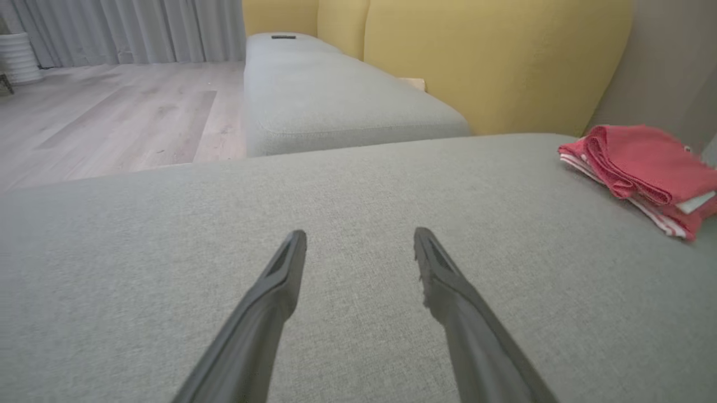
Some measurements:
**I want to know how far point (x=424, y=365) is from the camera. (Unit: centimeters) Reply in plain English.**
The z-distance from the camera to point (x=424, y=365) is 16.1 centimetres.

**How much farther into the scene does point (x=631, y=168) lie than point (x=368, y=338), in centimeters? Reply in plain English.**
The depth offset of point (x=631, y=168) relative to point (x=368, y=338) is 14.4 centimetres.

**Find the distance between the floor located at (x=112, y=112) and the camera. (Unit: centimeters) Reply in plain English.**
The floor located at (x=112, y=112) sits 157.7 centimetres from the camera.

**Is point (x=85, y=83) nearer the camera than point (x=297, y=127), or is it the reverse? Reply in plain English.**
Checking point (x=85, y=83) against point (x=297, y=127), the one with less depth is point (x=297, y=127).

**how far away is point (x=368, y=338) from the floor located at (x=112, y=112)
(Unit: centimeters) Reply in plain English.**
As the crow flies, the floor located at (x=112, y=112) to point (x=368, y=338) is 215.7 centimetres.

